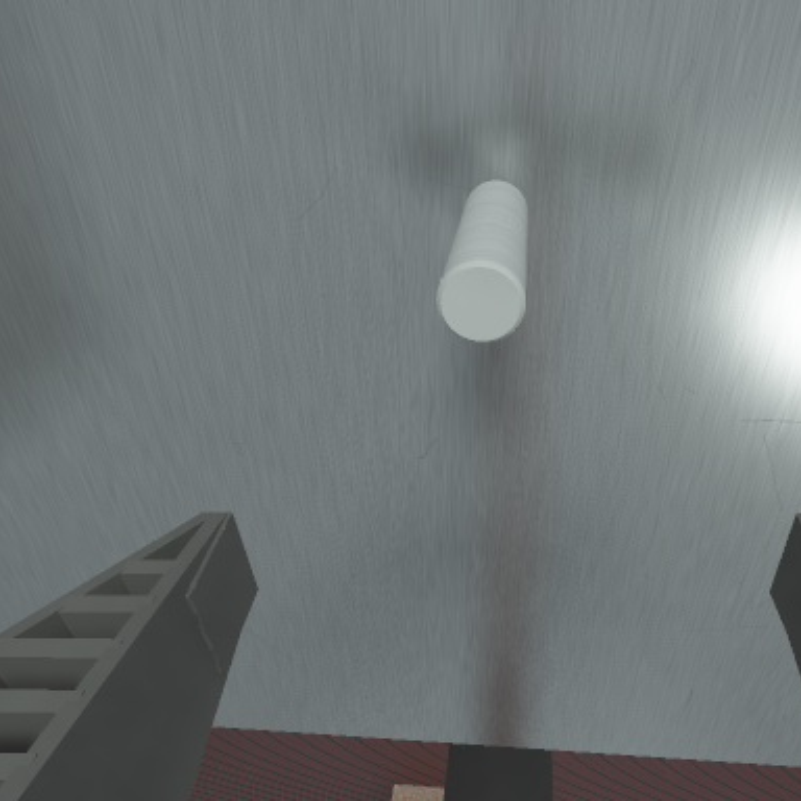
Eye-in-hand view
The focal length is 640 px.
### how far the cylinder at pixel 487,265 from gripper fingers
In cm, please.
Approximately 6.6 cm.

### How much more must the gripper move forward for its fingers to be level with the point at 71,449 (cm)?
13.8 cm from the fingertips.

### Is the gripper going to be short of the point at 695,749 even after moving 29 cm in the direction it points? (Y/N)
N

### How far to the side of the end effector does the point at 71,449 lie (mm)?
My estimate is 185 mm left.

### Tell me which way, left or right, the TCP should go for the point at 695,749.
The point at 695,749? right.

